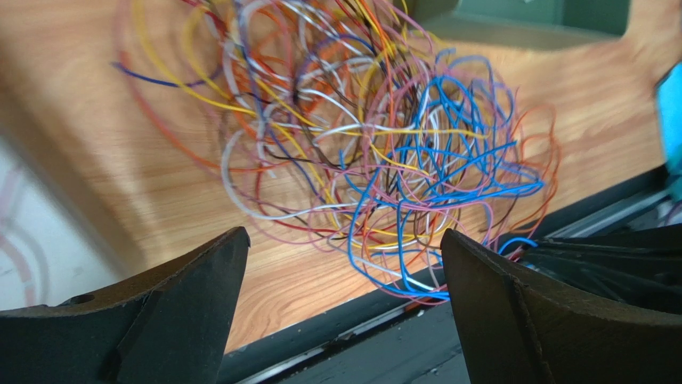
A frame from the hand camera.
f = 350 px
nearer item, the surface at <55, 245> vs the surface at <461, 106> - the surface at <55, 245>
lens-to-surface at <190, 215> distance - 21.2 cm
the surface at <646, 252> z-depth - 21.6 cm
3D dist the surface at <646, 252> to the surface at <266, 216> - 24.4 cm
the surface at <356, 24> observed depth - 21.1 cm
the surface at <201, 113> distance to camera - 20.6 cm
depth reading for the surface at <266, 216> - 23.1 cm
